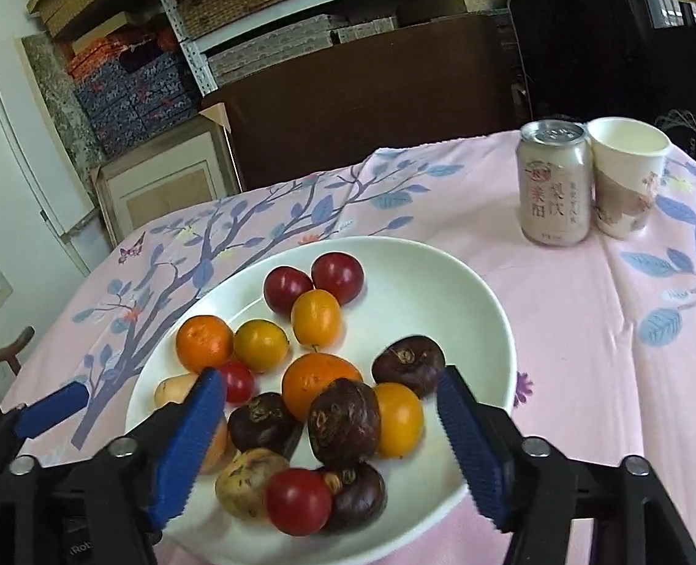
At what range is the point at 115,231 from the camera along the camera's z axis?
1.275 meters

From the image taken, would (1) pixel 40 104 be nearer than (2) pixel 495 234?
No

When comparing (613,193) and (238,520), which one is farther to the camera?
(613,193)

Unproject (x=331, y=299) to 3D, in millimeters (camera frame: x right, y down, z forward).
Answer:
(-12, 12, 260)

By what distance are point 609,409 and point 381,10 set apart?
1.167 m

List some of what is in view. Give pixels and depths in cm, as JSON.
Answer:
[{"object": "pale pink drink can", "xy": [555, 183], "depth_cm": 24.4}, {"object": "plate", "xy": [459, 287], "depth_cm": 24.4}]

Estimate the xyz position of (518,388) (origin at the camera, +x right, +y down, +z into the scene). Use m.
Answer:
(0.101, 0.063, 0.201)

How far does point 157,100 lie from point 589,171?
4.490 ft

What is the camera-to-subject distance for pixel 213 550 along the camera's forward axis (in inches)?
5.62

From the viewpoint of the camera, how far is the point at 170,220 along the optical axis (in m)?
0.582

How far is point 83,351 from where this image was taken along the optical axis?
0.367 metres

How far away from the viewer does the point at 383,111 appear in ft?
3.174

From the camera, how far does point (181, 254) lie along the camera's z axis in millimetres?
460

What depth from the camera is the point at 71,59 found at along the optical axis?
103.5 cm

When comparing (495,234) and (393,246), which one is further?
(495,234)

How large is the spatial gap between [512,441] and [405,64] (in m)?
1.024

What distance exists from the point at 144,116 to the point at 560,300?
1445mm

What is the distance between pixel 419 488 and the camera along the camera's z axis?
162 millimetres
